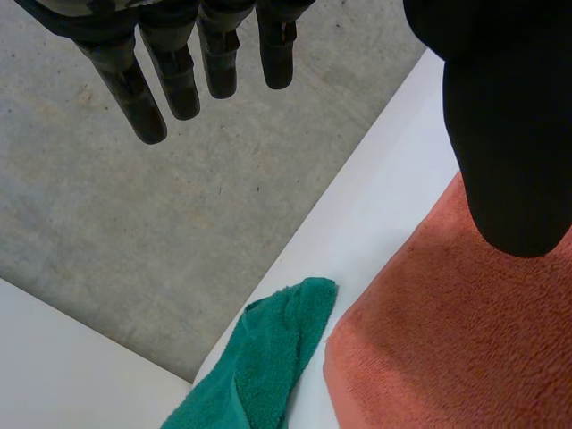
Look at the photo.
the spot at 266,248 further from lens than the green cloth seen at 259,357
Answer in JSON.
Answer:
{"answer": true}
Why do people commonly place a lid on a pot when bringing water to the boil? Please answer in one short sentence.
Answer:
A lid keeps heat in, so the water boils sooner.
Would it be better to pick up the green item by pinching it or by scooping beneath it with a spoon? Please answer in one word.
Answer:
Pinching
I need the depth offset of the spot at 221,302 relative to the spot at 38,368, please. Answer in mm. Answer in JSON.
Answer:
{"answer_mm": 176}
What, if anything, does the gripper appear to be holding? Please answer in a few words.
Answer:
Nothing appears to be held.
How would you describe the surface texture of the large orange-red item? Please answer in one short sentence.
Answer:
It has a soft, fuzzy texture like that of a towel.
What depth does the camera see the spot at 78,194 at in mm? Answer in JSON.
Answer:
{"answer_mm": 570}
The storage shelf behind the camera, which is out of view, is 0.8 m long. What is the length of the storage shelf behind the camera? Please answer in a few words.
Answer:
0.8 m
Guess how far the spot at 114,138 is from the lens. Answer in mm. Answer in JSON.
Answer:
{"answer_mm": 567}
